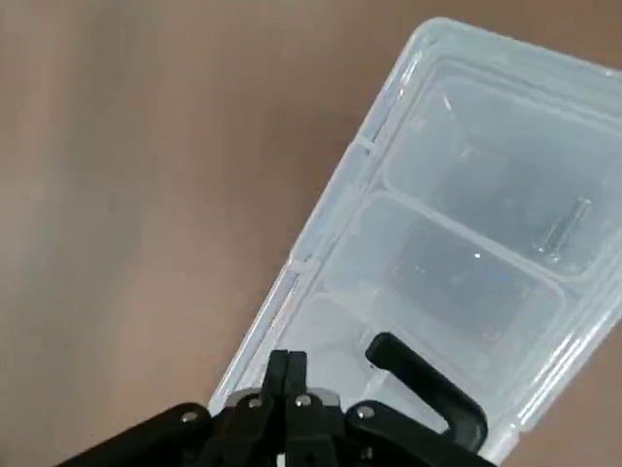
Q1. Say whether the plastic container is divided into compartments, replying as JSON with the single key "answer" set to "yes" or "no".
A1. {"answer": "yes"}

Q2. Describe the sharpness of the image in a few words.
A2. Slightly soft and blurry

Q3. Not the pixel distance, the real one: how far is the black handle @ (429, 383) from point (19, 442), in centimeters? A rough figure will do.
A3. 57

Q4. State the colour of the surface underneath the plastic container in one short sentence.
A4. The surface is brown.

